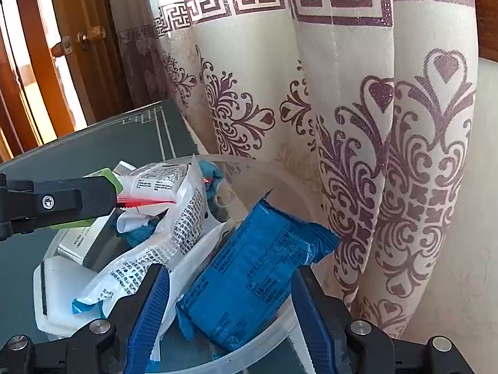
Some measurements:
1. I'm about to grab the blue packet at <244, 284>. How wide is it? Answer in cm. A rough figure will do. Tell me briefly.
The width of the blue packet at <244, 284> is 5 cm.
2. From this vantage point, how far off is the blue packet at <244, 284>? Answer in cm. A rough figure will do. Tell me briefly.
From the viewpoint of this photo, the blue packet at <244, 284> is 15 cm away.
